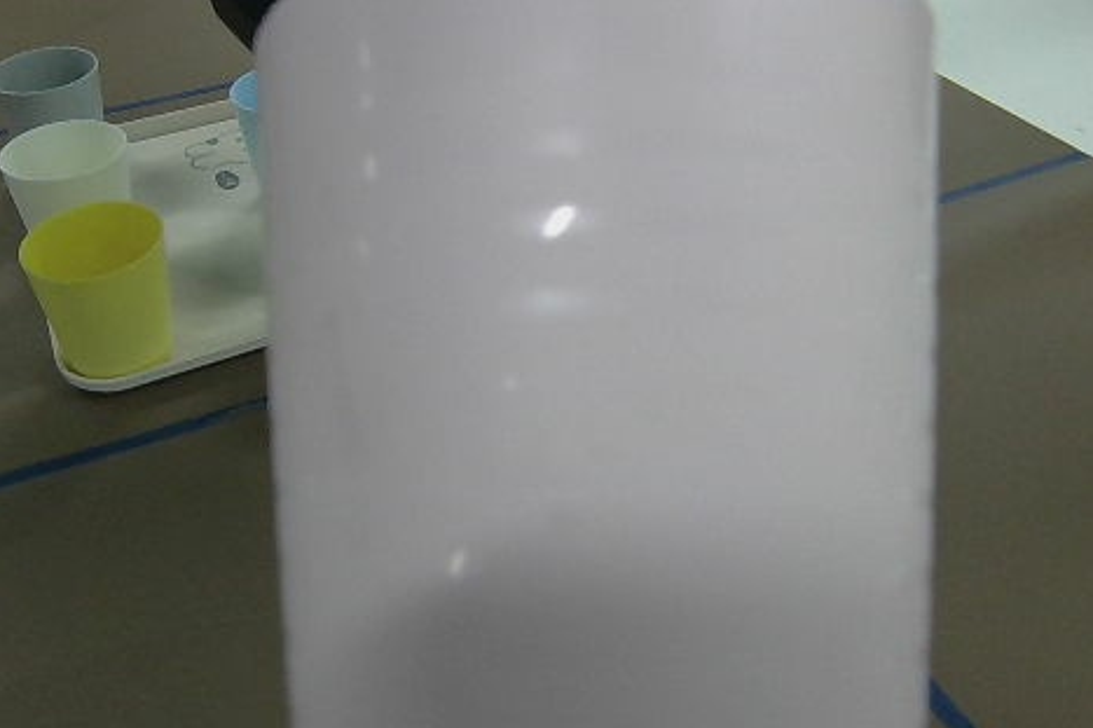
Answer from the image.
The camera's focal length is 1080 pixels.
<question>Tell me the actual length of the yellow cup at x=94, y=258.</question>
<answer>about 3.9 inches</answer>
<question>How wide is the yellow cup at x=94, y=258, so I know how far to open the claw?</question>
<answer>about 2.6 inches</answer>
